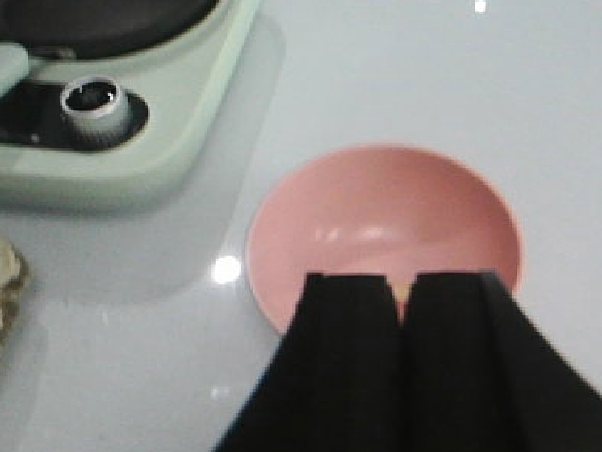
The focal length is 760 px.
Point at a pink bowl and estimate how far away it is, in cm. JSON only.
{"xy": [394, 212], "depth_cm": 42.2}
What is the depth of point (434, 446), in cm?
8.0
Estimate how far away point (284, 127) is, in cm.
50.2
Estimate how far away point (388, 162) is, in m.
0.413
